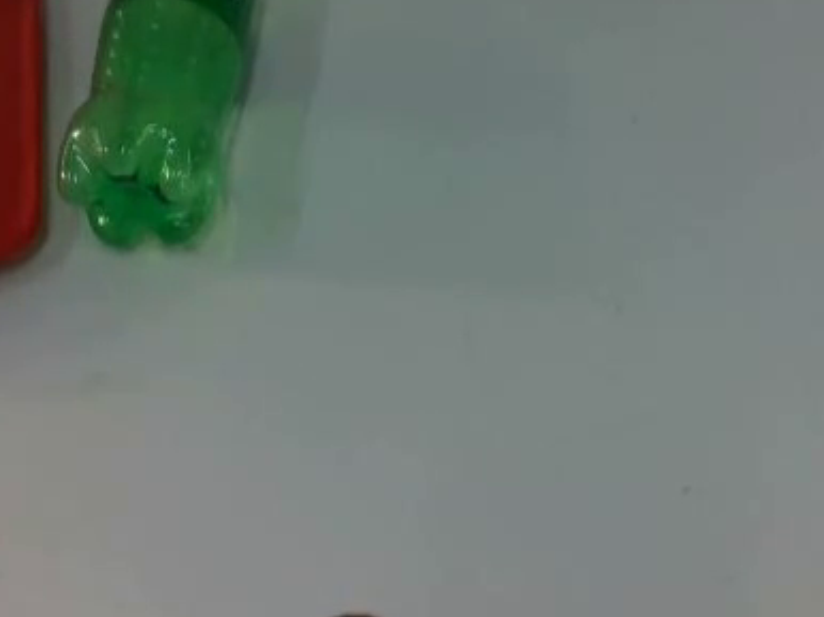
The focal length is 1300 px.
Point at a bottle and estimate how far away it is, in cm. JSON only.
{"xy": [141, 156], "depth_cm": 49.2}
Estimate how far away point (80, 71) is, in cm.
59.7
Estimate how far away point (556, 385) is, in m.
0.477
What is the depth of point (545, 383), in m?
0.478
